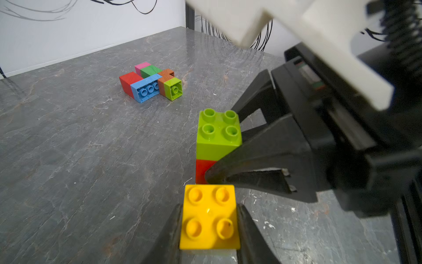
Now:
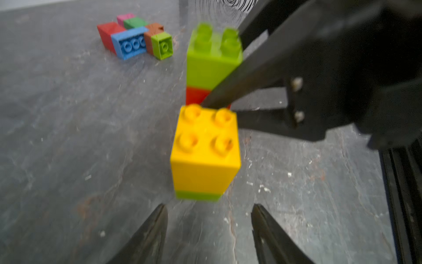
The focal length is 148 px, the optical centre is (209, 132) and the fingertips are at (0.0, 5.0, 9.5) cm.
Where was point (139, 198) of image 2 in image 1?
[154, 236]
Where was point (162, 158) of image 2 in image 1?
[174, 196]
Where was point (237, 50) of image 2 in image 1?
[236, 135]
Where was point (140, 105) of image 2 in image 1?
[154, 145]
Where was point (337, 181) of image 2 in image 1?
[341, 216]
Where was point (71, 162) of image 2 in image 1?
[98, 203]
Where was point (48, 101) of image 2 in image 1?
[80, 146]
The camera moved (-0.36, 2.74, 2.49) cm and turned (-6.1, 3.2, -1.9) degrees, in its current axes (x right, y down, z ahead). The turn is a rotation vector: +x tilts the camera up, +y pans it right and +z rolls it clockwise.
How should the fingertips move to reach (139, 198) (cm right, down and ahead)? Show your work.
Match in image 1: (154, 236)
Lens distortion: small, but non-square pixels can throw off triangulation
Depth by eye ≈ 14.1 cm
Right of the camera ≈ -6.8 cm
Down from the camera ≈ 5.9 cm
From the fingertips = (right, down, depth) − fingertips = (-6.8, 5.9, 14.1) − (0.0, 5.0, 9.5) = (-6.8, 0.9, 4.6) cm
Is that point where the fingertips would close? no
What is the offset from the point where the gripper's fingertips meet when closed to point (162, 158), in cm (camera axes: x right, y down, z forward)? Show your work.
Match in image 1: (174, 196)
Lens distortion: small, but non-square pixels can throw off triangulation
Depth by eye ≈ 16.7 cm
Right of the camera ≈ -5.3 cm
Down from the camera ≈ 2.7 cm
From the fingertips = (right, down, depth) − fingertips = (-5.3, 2.7, 16.7) − (0.0, 5.0, 9.5) = (-5.3, -2.3, 7.2) cm
Is that point where the fingertips would close? no
